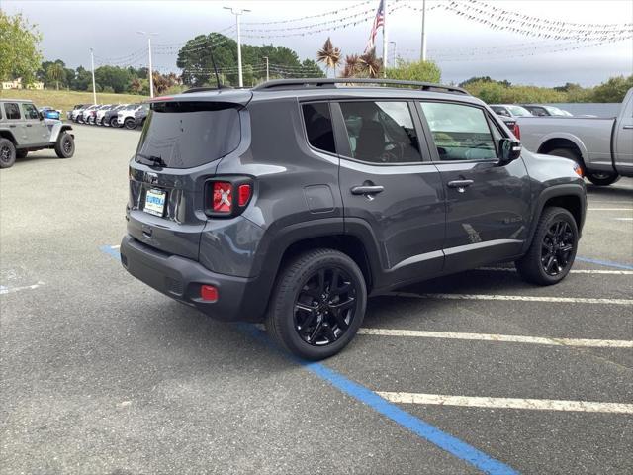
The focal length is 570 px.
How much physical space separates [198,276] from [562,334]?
2663 mm

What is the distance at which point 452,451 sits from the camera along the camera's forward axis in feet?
9.02

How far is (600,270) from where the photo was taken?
231 inches

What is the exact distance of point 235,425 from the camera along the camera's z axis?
2980 mm

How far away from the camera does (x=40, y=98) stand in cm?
7806

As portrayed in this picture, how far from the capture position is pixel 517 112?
21.6 metres

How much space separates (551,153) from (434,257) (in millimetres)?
8025

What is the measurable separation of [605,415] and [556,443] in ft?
1.52

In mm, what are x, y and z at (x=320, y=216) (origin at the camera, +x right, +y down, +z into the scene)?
(27, -131, 3512)

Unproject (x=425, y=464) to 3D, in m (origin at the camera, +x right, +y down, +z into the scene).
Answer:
(0.51, 1.05, 2.65)

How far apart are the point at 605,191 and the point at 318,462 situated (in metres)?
11.0

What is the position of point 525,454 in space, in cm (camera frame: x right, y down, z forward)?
(100, 104, 273)

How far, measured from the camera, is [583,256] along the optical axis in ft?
21.1

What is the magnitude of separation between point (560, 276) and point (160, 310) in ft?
11.9

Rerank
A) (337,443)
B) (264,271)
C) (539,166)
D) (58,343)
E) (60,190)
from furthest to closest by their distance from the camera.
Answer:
(60,190)
(539,166)
(58,343)
(264,271)
(337,443)

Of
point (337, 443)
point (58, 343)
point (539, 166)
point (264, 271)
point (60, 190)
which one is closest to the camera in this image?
point (337, 443)

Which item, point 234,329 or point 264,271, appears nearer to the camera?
point 264,271

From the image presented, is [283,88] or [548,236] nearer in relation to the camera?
[283,88]

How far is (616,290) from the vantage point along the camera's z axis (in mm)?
5215

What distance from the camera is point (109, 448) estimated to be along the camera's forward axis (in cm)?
277

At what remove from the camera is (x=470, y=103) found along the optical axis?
184 inches

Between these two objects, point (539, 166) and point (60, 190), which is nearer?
point (539, 166)

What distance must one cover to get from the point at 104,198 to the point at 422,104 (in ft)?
25.0
